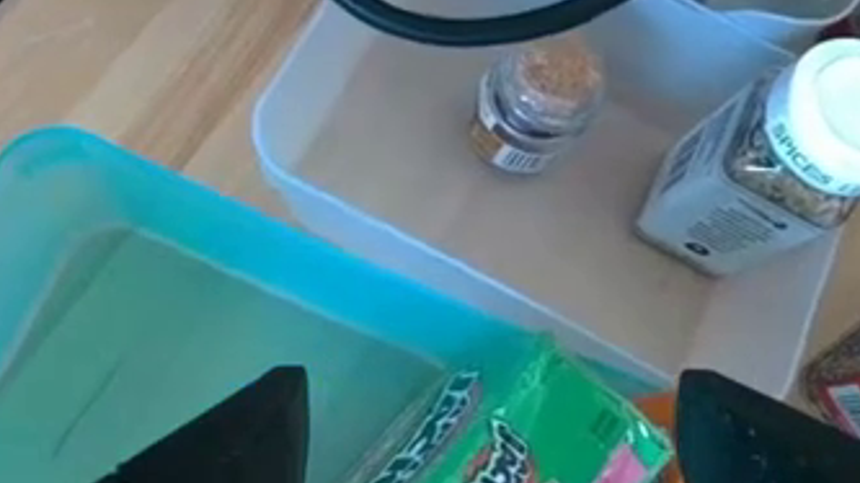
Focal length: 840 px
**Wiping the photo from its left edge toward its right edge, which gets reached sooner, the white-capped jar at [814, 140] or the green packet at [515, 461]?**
the green packet

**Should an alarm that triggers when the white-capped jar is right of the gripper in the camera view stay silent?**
no

